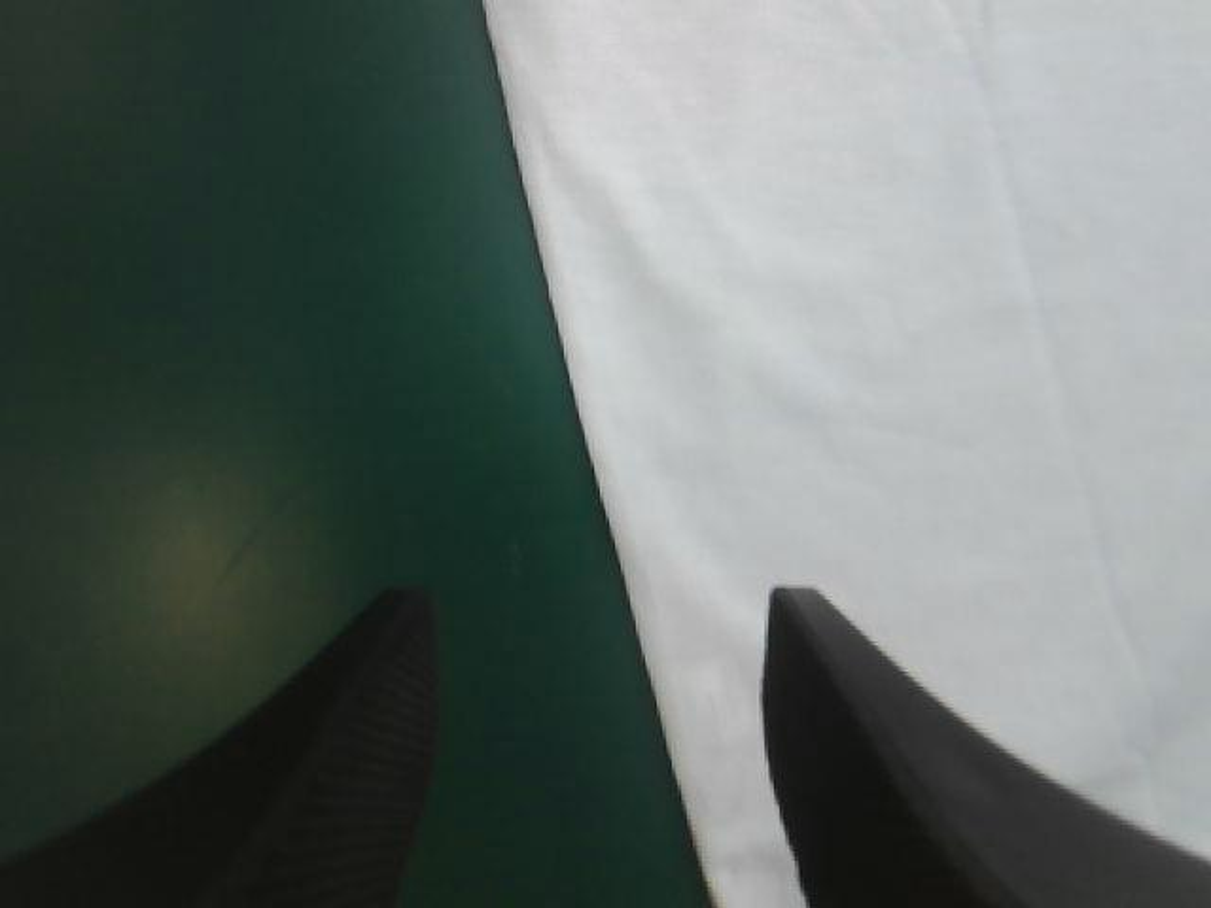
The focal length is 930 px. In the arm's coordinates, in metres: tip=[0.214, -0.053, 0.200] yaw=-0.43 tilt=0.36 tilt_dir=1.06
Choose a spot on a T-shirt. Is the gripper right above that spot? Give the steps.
T-shirt: at (907, 284)
Where the gripper would land: (589, 522)
Gap right in the image ≈ 0.085 m
Gap up in the image ≈ 0.061 m
Image right, in the arm's axes = (cos(yaw), sin(yaw)) = (cos(-0.43), sin(-0.43)) = (0.909, -0.417)
Image up, in the arm's axes = (-sin(yaw), cos(yaw)) = (0.417, 0.909)
Move = gap right × image right + gap up × image up = 0.085 × (0.909, -0.417) + 0.061 × (0.417, 0.909) = (0.103, 0.020) m
New position = tip + move = (0.214, -0.053) + (0.103, 0.020) = (0.317, -0.033) m
Length of the move = √(0.103² + 0.020²) = 0.105 m
Lined up (within 0.02 m)? 0.105 ≥ 0.02, so no
